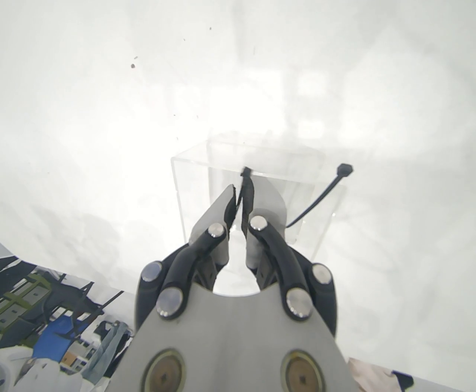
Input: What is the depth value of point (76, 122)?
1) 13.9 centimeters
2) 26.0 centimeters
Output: 1) 13.9 centimeters
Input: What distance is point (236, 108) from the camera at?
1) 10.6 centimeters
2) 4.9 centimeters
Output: 1) 10.6 centimeters
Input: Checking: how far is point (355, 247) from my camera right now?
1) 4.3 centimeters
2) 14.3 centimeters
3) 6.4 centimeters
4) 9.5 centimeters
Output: 2) 14.3 centimeters
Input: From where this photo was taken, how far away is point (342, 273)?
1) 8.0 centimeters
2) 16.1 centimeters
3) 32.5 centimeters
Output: 2) 16.1 centimeters
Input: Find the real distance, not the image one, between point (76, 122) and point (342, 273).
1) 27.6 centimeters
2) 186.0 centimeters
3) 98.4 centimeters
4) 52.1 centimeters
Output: 1) 27.6 centimeters
